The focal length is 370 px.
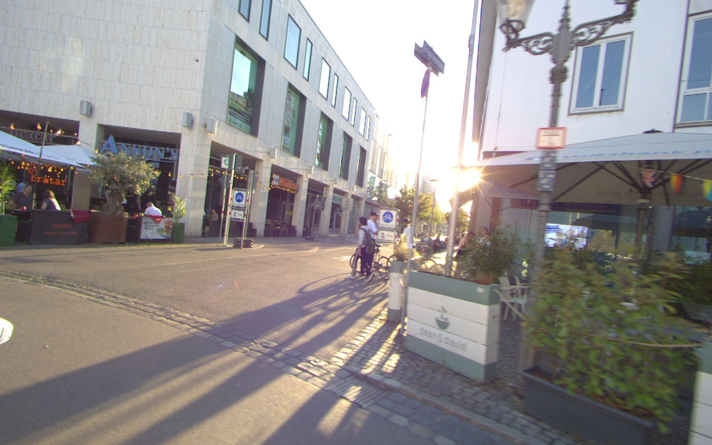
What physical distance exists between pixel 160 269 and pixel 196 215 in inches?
335

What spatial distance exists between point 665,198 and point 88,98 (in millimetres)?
19971

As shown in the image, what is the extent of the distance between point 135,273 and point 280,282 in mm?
2866

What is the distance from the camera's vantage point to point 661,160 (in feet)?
13.0

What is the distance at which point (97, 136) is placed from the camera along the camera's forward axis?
1592 centimetres

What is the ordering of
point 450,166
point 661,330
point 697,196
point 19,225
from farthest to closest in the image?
point 19,225 → point 697,196 → point 450,166 → point 661,330

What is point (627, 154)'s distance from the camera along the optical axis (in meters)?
4.56

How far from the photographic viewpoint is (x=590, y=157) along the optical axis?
475 cm

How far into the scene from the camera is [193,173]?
1562 cm

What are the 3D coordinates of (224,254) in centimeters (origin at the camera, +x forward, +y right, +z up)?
(1198, -429, -100)

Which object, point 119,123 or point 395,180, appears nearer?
point 119,123

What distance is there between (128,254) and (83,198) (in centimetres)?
873

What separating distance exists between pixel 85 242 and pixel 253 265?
4914mm

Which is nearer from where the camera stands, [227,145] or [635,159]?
[635,159]

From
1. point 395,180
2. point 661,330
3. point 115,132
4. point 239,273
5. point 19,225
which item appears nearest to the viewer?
point 661,330

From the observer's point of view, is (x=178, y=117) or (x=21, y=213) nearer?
(x=21, y=213)

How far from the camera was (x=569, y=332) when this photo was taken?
645 cm

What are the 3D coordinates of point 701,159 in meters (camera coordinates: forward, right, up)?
(3.72, 3.49, 0.61)

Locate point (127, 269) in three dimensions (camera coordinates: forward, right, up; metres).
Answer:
(7.75, -4.80, -0.94)

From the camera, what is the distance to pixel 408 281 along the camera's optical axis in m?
5.30

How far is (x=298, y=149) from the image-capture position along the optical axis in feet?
82.1

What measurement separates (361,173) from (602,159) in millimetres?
36322

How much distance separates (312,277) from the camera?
31.6 ft
